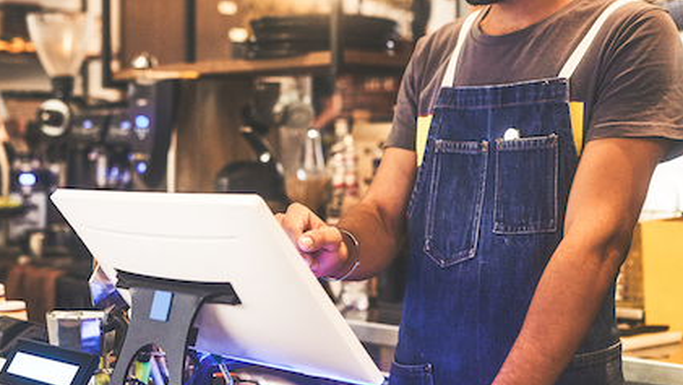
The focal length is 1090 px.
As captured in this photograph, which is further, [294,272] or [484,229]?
[484,229]

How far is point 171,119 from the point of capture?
3332 mm

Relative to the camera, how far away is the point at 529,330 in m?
1.41

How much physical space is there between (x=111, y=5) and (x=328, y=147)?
95 centimetres

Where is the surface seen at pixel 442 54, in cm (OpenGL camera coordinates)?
(17, 23, -186)

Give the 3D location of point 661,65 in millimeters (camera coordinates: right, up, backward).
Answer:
(437, 174, -1520)

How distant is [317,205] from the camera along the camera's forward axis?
320cm

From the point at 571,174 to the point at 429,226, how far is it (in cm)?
25

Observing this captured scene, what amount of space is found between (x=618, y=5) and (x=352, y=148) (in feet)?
4.96

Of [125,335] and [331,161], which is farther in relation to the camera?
[331,161]

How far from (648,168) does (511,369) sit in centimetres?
35

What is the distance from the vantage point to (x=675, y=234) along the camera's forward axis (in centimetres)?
236

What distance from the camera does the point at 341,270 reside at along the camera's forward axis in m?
1.57

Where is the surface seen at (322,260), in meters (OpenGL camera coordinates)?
(-0.03, -0.09, -1.51)

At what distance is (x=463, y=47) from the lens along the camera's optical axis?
182 cm

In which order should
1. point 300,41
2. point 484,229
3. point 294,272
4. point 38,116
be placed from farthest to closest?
point 38,116 > point 300,41 > point 484,229 > point 294,272

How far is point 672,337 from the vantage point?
227cm

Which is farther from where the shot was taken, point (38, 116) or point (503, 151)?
point (38, 116)

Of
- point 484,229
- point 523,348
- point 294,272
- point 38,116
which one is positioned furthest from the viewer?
point 38,116

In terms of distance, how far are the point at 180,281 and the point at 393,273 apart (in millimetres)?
1622

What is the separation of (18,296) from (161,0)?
1171 mm

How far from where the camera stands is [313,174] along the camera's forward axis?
327 centimetres

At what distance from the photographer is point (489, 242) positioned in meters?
1.68
